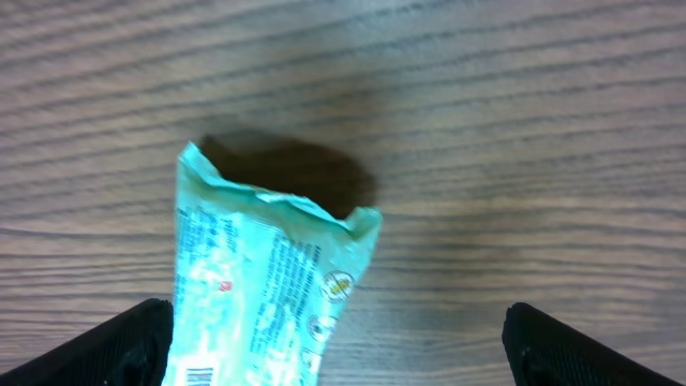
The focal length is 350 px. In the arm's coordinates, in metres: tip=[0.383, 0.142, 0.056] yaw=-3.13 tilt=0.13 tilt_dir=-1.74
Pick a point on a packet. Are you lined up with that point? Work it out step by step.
Packet: pixel (272, 258)
Where the gripper would land: (338, 263)
Offset right in the image ~ -0.024 m
Offset up in the image ~ 0.000 m
Image right, in the arm's axes = (cos(yaw), sin(yaw)) = (cos(-3.13), sin(-3.13)) = (-1.000, -0.012)
Image up, in the arm's axes = (-sin(yaw), cos(yaw)) = (0.012, -1.000)
Move = offset right * image right + offset up * image up = -0.024 * (-1.000, -0.012) + 0.000 * (0.012, -1.000) = (0.024, 0.000) m
Target = tip + move = (0.383, 0.142) + (0.024, 0.000) = (0.407, 0.142) m
Length of the move = sqrt(0.024**2 + 0.000**2) = 0.024 m
Lined up (within 0.02 m)? 0.024 >= 0.02, so no
